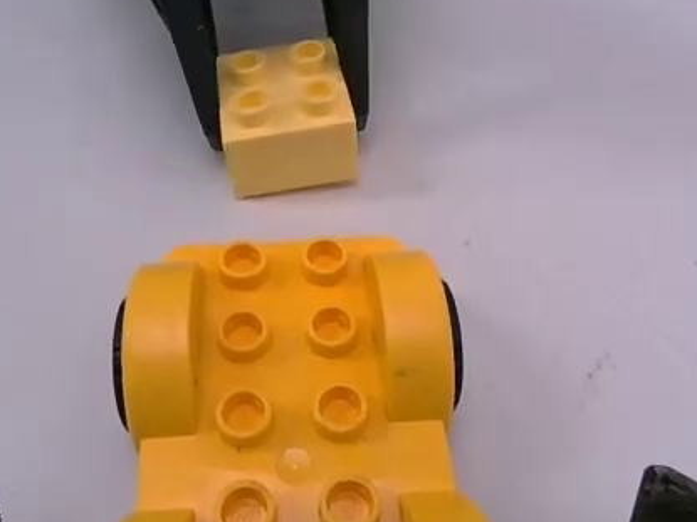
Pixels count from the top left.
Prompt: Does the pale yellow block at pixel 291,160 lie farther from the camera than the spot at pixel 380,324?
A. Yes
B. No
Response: A

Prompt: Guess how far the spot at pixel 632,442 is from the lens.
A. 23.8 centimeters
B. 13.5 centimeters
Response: B

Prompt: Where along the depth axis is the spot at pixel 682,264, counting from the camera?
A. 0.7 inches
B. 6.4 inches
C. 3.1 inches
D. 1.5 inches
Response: B

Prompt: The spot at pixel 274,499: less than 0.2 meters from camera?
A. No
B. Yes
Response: B

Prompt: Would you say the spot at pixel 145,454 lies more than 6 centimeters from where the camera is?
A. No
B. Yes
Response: B

